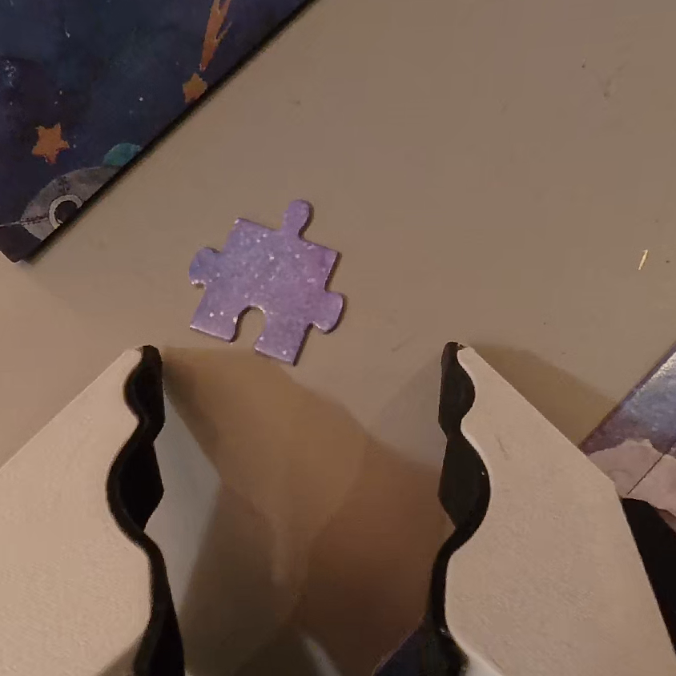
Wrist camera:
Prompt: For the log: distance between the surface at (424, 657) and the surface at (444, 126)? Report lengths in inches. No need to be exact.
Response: 5 in

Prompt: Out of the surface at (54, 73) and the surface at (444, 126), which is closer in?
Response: the surface at (54, 73)

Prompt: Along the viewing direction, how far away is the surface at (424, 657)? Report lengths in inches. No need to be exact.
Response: 5 in

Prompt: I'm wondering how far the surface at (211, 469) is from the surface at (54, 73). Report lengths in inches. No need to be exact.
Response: 4 in

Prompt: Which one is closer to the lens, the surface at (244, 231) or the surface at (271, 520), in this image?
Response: the surface at (271, 520)

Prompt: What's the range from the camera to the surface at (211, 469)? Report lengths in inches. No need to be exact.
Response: 6 in

